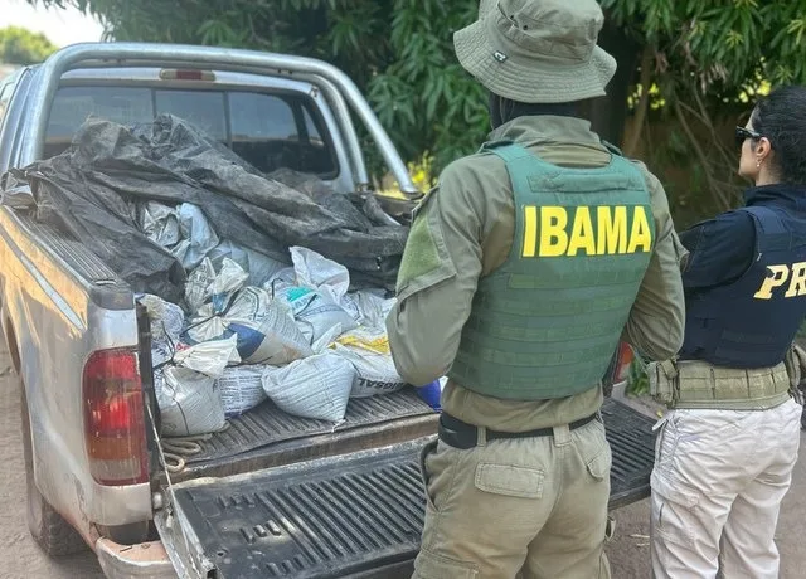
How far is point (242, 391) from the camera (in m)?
2.762
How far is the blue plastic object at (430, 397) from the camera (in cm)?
291.8
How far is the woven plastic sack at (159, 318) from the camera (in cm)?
276.2
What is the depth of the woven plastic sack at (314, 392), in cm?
274.4
